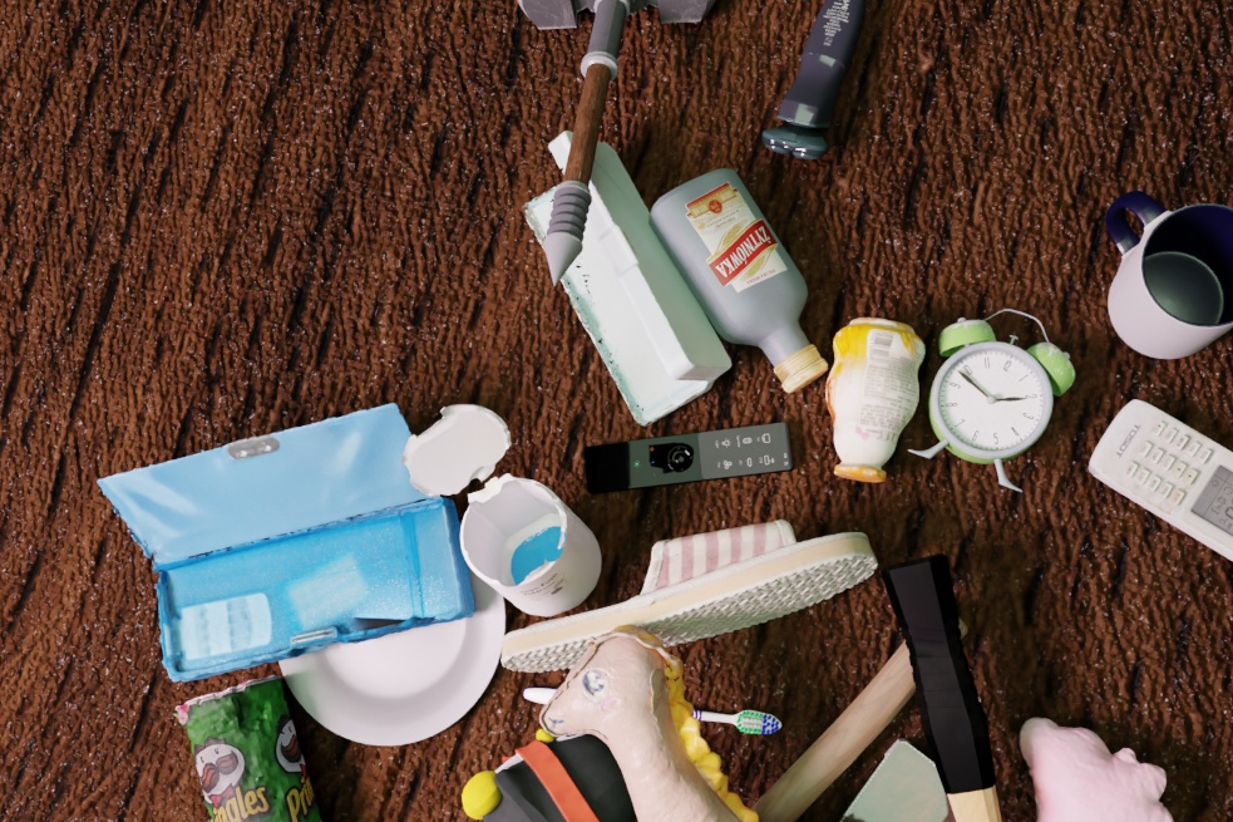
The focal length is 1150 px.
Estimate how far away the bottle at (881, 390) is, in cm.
78.8
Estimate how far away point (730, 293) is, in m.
0.789
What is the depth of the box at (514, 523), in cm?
77.4
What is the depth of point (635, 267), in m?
0.788
